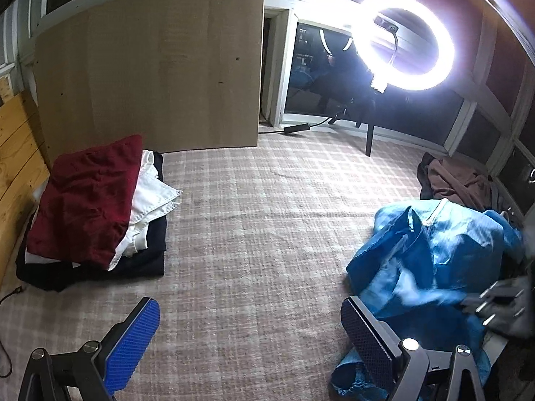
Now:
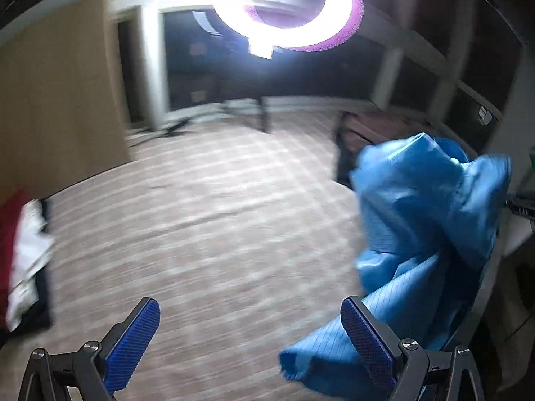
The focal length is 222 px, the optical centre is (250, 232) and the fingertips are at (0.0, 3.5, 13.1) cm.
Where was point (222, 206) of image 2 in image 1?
[343, 207]
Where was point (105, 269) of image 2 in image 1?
[234, 234]
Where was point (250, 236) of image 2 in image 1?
[366, 236]
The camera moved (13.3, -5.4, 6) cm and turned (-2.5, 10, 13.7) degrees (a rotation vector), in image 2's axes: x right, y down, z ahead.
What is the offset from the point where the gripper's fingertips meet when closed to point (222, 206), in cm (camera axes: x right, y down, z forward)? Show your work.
In image 1: (343, 207)
Lens distortion: too large to triangulate
Depth ≈ 35.2 cm
Right of the camera = (x - centre x) · depth / focal length = (222 - 250) · 35.2 / 222 = -4.4 cm
Down from the camera = (y - centre y) · depth / focal length = (206 - 232) · 35.2 / 222 = -4.1 cm
From the fingertips = (right, down, depth) - fingertips = (-4.4, -4.1, 35.2) - (0.0, 3.5, 13.1) = (-4.4, -7.6, 22.1) cm
Between the fingers? no
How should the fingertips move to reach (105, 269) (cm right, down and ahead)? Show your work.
In image 1: (234, 234)
Lens distortion: too large to triangulate
Depth ≈ 26.9 cm
Right of the camera ≈ -21.2 cm
Down from the camera ≈ 5.3 cm
From the fingertips = (right, down, depth) - fingertips = (-21.2, 5.3, 26.9) - (0.0, 3.5, 13.1) = (-21.2, 1.8, 13.8) cm
Between the fingers? no
